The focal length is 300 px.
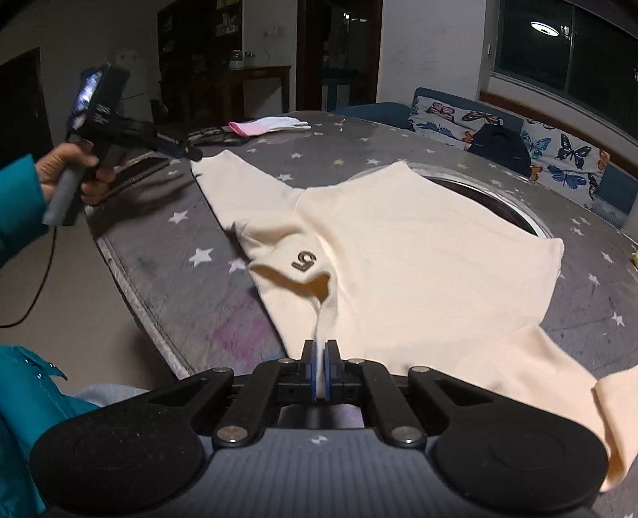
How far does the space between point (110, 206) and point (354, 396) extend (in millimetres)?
444

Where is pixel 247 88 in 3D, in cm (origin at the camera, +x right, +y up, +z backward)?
(-78.4, 205.1, -269.4)

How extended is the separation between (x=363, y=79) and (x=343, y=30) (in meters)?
0.85

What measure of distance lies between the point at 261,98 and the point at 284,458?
10.849 feet

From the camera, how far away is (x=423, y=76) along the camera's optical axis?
169.0cm

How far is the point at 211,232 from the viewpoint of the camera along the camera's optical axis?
0.986ft

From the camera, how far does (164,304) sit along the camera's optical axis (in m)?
0.22

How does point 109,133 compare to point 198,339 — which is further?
point 109,133

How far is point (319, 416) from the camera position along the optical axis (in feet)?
0.51

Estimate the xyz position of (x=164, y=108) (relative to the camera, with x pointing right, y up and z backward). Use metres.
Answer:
(-2.345, 2.550, -3.513)

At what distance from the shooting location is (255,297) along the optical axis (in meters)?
0.23

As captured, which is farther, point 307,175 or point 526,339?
point 307,175

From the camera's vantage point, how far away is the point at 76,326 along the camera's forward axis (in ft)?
3.40

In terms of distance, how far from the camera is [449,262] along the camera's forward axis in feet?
0.88

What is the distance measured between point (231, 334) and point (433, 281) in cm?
17.3

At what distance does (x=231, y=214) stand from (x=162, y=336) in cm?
16.7

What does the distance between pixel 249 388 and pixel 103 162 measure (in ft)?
1.04

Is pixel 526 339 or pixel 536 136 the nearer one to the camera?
pixel 526 339

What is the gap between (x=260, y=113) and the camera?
2.81 m

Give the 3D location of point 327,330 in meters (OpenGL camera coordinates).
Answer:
(0.005, -0.032, -0.176)

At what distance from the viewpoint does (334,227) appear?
0.29 metres

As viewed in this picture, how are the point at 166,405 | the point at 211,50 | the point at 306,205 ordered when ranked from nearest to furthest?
1. the point at 166,405
2. the point at 306,205
3. the point at 211,50

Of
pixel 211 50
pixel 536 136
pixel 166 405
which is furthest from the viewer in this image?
pixel 211 50
